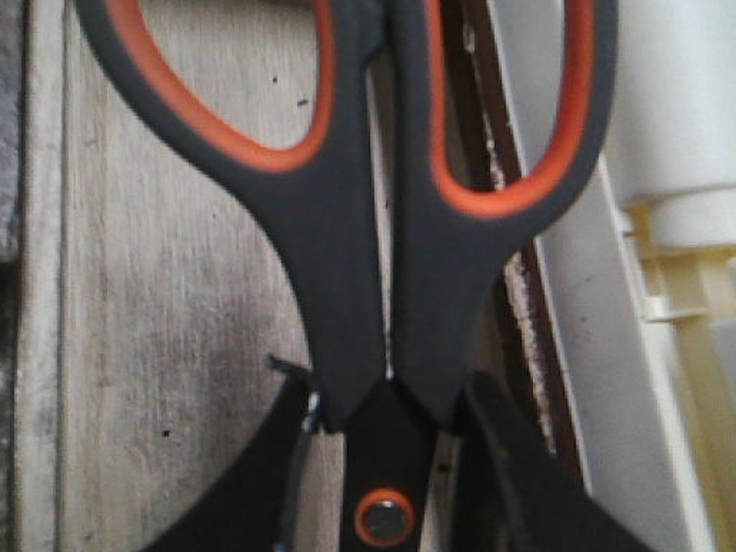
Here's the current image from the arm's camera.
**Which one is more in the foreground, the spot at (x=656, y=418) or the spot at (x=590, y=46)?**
spot at (x=590, y=46)

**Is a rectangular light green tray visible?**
Nope.

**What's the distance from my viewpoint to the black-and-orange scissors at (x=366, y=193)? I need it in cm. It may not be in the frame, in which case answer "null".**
9.1

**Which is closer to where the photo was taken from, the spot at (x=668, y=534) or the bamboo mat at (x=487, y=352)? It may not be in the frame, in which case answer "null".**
null

